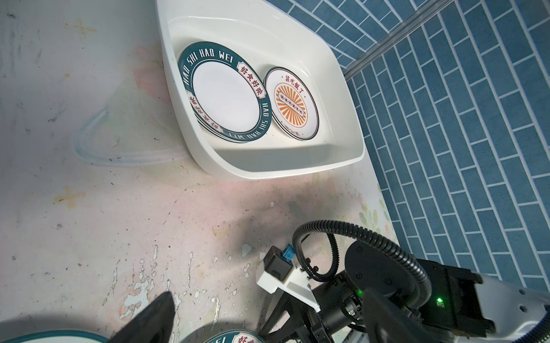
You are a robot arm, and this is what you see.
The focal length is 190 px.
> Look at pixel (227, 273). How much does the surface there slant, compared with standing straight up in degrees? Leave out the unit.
90
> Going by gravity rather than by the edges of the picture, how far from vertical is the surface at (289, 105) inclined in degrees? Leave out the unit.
84
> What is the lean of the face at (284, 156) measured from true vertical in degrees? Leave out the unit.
88
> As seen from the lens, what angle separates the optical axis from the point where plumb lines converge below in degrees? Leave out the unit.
44
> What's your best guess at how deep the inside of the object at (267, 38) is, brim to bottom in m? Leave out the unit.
0.09
